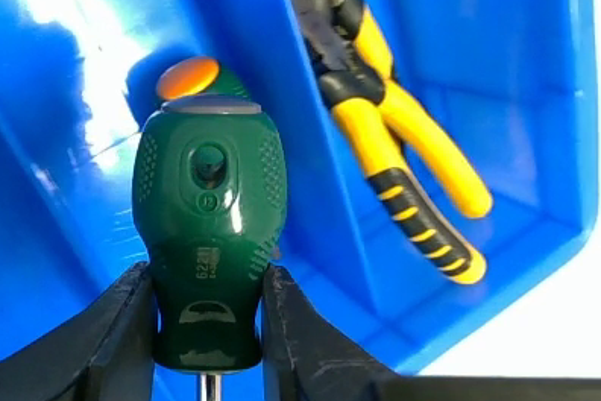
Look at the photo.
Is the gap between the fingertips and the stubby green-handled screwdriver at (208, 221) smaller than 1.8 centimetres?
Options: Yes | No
No
